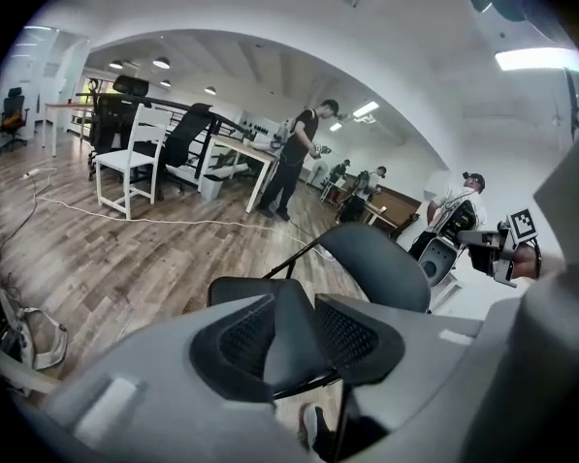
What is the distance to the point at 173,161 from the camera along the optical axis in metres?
1.274

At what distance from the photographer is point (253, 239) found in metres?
1.466

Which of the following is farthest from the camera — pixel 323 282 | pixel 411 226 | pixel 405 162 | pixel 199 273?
pixel 405 162

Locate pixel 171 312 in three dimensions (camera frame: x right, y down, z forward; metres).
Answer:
(-0.612, 0.425, 0.589)

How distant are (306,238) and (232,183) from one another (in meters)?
1.779

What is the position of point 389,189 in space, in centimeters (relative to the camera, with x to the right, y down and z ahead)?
(275.2, -114.7, 342.6)

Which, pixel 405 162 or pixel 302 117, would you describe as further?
pixel 405 162

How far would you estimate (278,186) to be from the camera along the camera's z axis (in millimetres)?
1903

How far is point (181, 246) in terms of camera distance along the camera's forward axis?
0.962 meters

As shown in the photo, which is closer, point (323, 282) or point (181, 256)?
point (181, 256)

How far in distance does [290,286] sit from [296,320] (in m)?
0.158

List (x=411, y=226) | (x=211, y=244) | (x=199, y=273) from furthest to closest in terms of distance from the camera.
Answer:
(x=411, y=226)
(x=211, y=244)
(x=199, y=273)

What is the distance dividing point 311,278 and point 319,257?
0.453 meters

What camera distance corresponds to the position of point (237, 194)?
2.283 metres

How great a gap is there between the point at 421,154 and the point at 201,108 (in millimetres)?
4523

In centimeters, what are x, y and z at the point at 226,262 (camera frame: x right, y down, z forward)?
(-48.0, 24.3, 105.8)

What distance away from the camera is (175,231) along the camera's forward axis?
3.410ft

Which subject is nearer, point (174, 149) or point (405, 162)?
point (174, 149)

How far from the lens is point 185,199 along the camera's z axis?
4.853 feet

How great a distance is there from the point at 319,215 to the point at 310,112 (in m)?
2.321

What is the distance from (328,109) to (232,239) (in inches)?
73.79

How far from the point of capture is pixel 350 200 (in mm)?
3095

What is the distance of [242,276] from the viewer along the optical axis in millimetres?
1024
